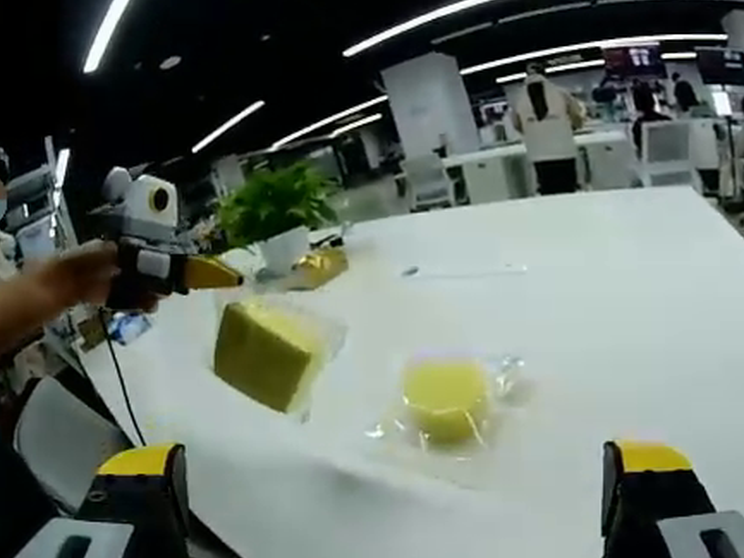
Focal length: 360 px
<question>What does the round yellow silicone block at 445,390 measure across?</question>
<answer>It's about 7.3 cm across.</answer>
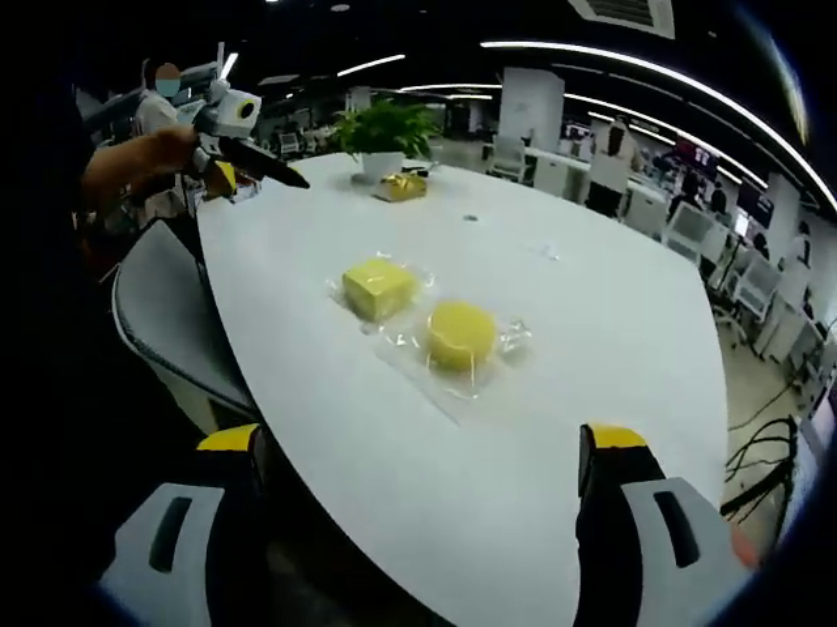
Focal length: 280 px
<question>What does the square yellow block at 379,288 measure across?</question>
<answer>It's about 9.3 cm across.</answer>
